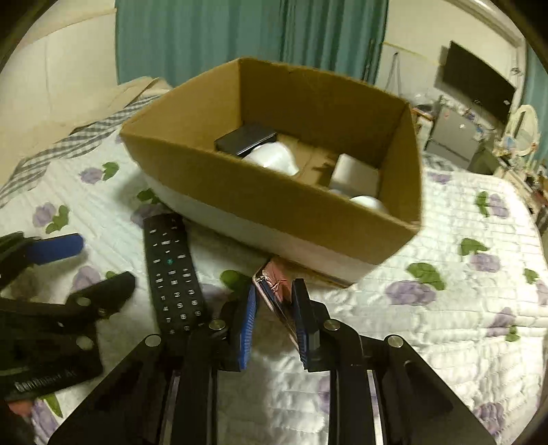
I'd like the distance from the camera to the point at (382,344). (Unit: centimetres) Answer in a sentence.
The picture puts the point at (382,344) at a depth of 6.2 cm.
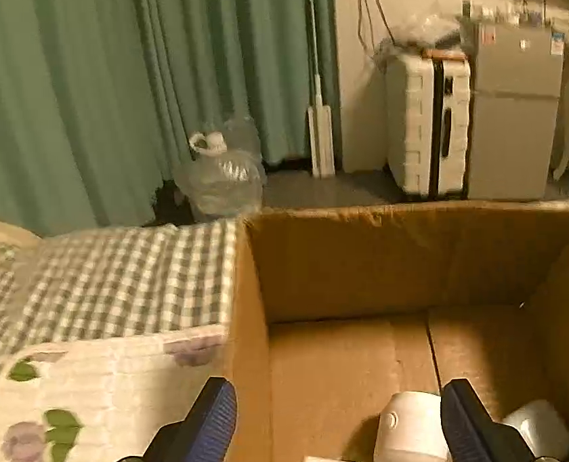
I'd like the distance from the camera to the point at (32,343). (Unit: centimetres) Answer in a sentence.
The picture puts the point at (32,343) at a depth of 31.4 cm.
